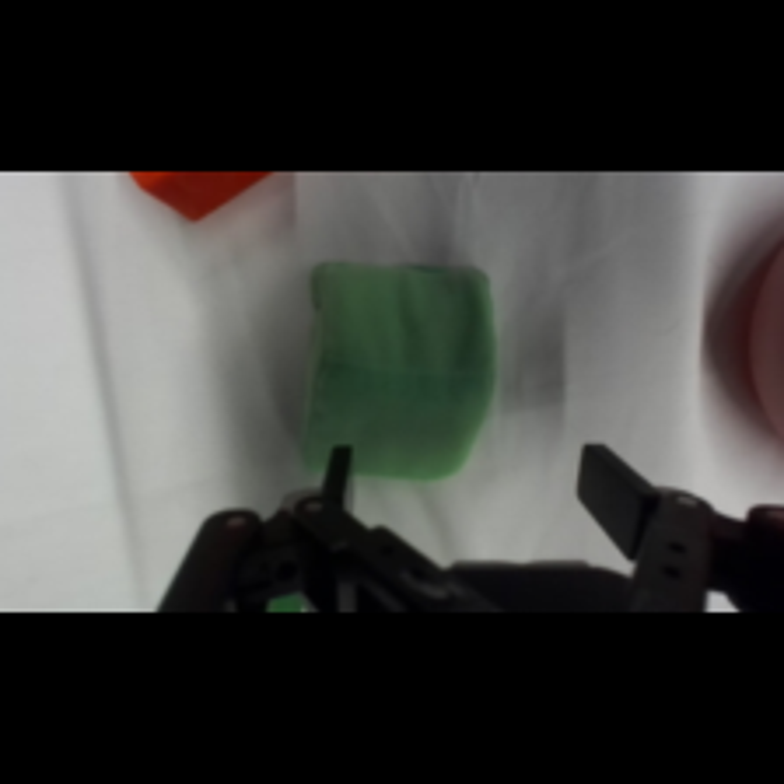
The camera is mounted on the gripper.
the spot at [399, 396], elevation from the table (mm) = 39
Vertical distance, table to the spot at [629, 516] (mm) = 96
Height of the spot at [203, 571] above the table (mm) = 119
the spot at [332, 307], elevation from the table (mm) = 28
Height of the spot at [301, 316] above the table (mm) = 0
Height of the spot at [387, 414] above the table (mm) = 37
